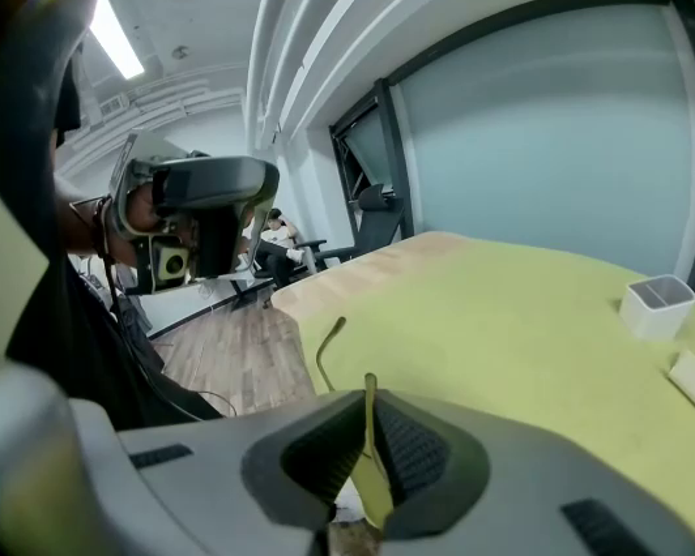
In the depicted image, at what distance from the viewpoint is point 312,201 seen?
7.549ft

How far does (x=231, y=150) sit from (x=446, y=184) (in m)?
2.746

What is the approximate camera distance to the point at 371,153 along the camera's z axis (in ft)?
5.771

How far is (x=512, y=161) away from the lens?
27.49 inches

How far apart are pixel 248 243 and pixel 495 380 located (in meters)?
0.319

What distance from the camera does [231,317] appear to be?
7.388 ft

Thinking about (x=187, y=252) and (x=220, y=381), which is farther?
(x=220, y=381)

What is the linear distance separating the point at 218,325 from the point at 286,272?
1.163 m

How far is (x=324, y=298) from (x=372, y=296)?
0.435 ft

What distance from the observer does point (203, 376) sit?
137.0cm

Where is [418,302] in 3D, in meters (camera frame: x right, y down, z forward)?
(0.148, 0.050, 0.389)

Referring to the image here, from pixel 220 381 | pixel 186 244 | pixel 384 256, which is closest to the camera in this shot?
pixel 186 244

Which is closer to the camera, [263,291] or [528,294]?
[528,294]

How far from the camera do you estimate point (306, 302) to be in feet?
1.703

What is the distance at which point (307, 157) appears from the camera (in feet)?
6.511

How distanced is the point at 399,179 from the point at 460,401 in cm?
145.0

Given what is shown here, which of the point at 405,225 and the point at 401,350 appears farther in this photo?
the point at 405,225

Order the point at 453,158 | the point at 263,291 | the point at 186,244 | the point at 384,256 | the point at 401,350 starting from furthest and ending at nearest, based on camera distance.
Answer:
the point at 263,291
the point at 453,158
the point at 384,256
the point at 401,350
the point at 186,244

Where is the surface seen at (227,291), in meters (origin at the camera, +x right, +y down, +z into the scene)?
(-1.753, 0.180, 2.680)

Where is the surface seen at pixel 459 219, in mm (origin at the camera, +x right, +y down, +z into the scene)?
(715, -388, 1137)

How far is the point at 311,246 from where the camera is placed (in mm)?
1420

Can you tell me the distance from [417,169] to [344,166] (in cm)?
101.8

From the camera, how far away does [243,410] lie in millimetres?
1019
